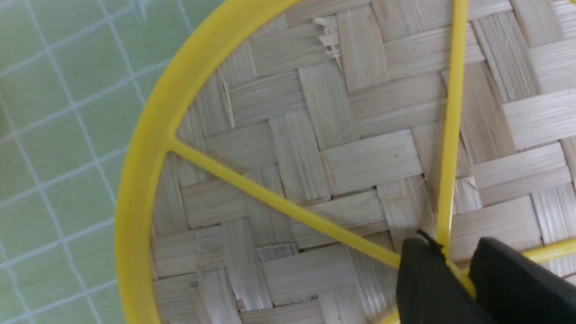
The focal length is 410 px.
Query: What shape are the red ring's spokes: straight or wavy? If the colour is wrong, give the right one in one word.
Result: Yellow
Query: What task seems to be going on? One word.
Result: Grasping
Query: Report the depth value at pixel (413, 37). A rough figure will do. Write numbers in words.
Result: one hundred forty-two millimetres
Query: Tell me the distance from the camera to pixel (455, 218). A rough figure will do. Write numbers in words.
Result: one hundred thirty-four millimetres
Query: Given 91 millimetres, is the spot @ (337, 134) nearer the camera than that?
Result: no
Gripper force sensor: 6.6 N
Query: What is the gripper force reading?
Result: 6.6 N
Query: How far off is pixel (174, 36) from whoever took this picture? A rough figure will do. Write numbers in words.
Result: one hundred fifty-four millimetres
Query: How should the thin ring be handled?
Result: Grip it gently by the rim or a spoke so that it doesn't bend or snap.
